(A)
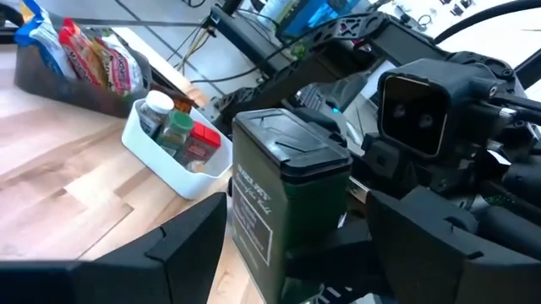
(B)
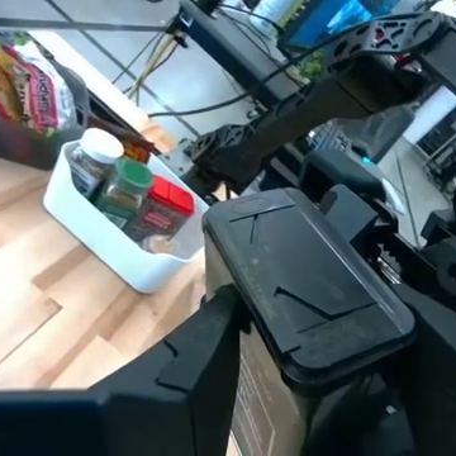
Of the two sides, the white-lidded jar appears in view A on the left.
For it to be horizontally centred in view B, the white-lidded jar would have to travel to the right.
